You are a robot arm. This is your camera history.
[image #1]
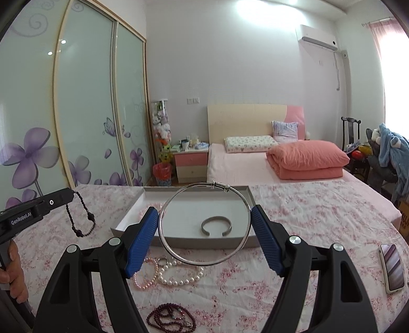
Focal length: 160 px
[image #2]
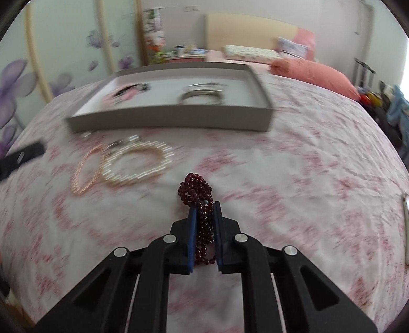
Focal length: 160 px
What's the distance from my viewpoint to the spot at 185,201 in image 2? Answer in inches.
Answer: 5.0 inches
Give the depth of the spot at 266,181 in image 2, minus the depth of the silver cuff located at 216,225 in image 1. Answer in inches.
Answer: -8.1 inches
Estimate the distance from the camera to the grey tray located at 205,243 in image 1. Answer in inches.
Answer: 10.9 inches
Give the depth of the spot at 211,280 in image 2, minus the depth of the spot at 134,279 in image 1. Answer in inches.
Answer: -4.7 inches
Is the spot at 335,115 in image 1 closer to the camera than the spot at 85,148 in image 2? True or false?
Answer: false
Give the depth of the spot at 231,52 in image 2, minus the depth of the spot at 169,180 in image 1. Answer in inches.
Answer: -30.3 inches
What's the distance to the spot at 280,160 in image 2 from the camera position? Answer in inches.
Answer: 6.3 inches
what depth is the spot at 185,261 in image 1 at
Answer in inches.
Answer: 4.3 inches
